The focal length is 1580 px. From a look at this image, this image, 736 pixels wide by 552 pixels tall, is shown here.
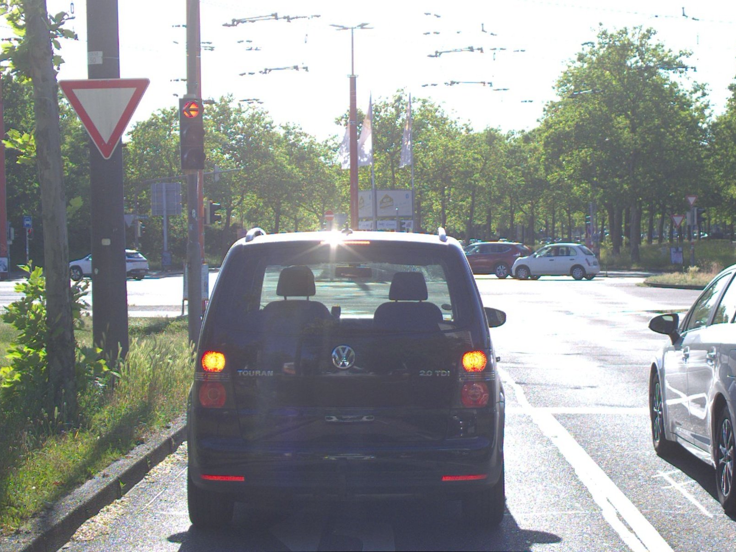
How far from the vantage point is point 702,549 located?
8.16 metres

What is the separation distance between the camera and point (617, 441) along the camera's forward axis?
12666 mm

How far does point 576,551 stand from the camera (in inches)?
319

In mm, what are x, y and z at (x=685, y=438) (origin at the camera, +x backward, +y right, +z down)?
(-11172, 2255, 1145)

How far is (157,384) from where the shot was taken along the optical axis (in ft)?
46.2

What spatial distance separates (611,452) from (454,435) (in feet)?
14.0

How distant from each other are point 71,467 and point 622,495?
136 inches

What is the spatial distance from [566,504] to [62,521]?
302cm

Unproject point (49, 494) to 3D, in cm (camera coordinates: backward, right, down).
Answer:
(-899, -181, 123)

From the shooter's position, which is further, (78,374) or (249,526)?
(78,374)

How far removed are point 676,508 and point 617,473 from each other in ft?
5.48

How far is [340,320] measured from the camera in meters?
9.88

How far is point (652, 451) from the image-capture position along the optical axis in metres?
12.0

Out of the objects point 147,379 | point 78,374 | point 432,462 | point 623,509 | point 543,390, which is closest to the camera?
point 432,462

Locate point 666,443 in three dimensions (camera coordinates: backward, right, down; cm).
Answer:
(-1181, 224, 125)

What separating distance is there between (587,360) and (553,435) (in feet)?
30.4

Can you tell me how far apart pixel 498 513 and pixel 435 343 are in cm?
102

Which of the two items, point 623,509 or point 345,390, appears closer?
point 345,390

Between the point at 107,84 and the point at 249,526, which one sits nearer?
the point at 249,526

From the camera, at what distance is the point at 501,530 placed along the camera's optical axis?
321 inches

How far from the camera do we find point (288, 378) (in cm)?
803

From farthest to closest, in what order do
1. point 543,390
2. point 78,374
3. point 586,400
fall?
1. point 543,390
2. point 586,400
3. point 78,374

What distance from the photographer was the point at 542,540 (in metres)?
8.43
